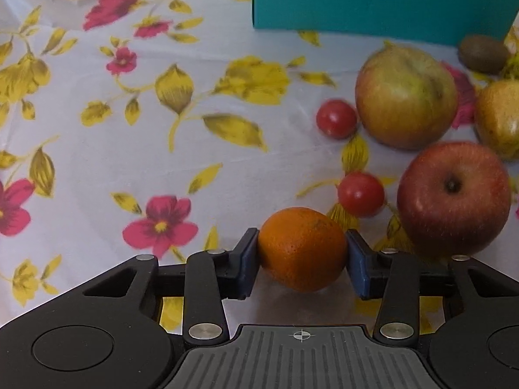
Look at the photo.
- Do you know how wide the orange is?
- 36 mm
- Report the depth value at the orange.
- 116 mm
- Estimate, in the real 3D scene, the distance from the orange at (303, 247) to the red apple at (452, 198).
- 82 mm
